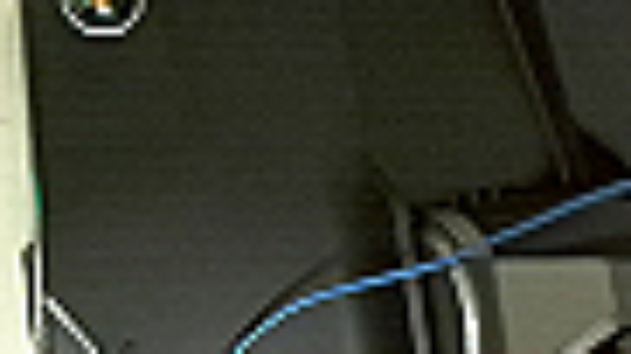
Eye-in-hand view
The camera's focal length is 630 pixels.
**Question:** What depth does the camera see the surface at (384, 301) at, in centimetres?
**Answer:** 42.2 centimetres from the camera.

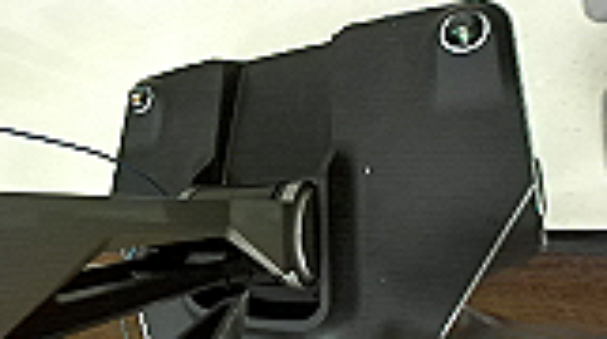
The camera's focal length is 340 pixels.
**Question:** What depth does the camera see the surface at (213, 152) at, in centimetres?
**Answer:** 53.6 centimetres from the camera.

